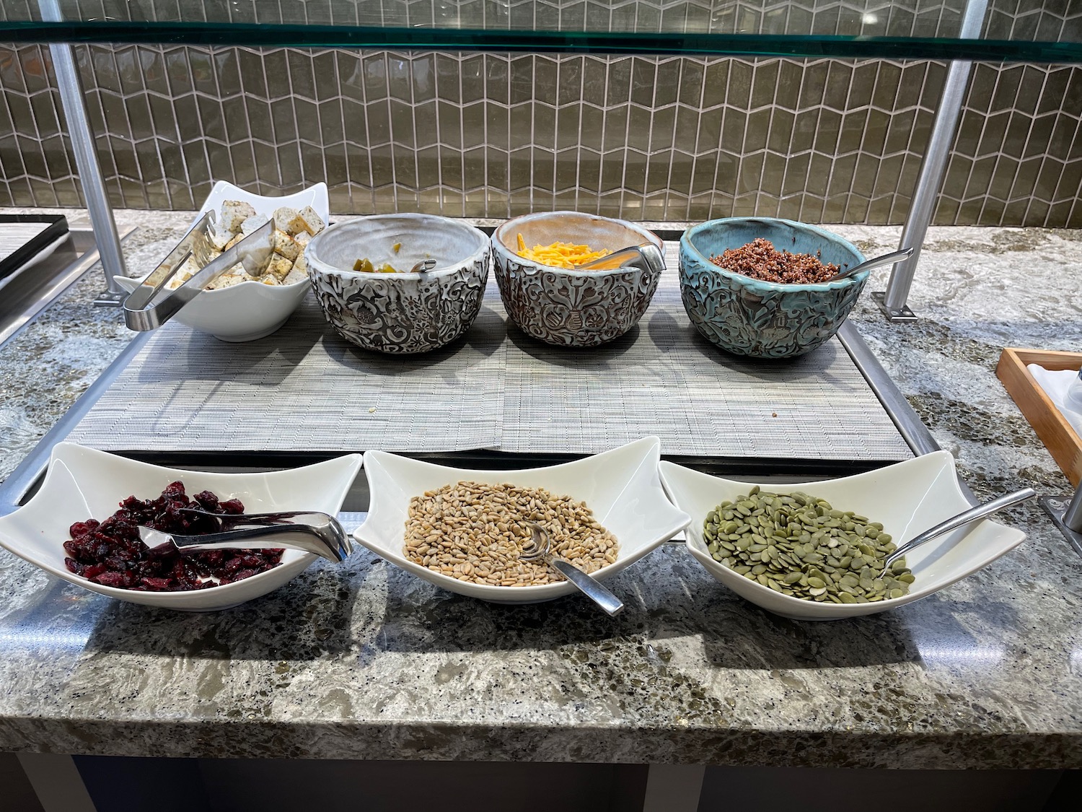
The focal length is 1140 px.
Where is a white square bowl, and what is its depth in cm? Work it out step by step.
Pixel: (874, 500)
Edges: (689, 526), (1023, 533)
Size in the image = √((1023 - 689)² + (533 - 526)²) = 334 px
True size ≈ 29.7 cm
Distance from the camera = focal length × true size / size in the image = 1140 × 29.7 / 334 = 101.4 cm
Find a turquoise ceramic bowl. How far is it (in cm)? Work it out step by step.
Pixel: (757, 300)
Edges: (679, 276), (855, 300)
Size in the image = √((855 - 679)² + (300 - 276)²) = 178 px
True size ≈ 19.1 cm
Distance from the camera = focal length × true size / size in the image = 1140 × 19.1 / 178 = 122.3 cm
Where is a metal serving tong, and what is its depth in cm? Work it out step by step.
Pixel: (262, 534)
Edges: (138, 532), (348, 538)
Size in the image = √((348 - 138)² + (538 - 532)²) = 210 px
True size ≈ 16.8 cm
Distance from the camera = focal length × true size / size in the image = 1140 × 16.8 / 210 = 91.2 cm
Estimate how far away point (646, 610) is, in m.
0.992
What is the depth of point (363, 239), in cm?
132.7
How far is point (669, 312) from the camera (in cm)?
139.1
